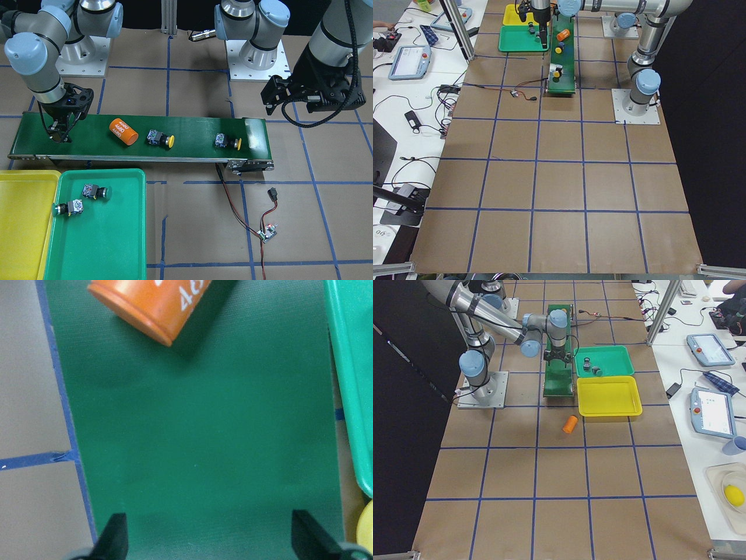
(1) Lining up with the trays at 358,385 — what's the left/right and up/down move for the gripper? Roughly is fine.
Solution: 12 cm to the right and 8 cm up should do it.
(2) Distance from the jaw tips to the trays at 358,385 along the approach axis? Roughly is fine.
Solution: About 6 cm.
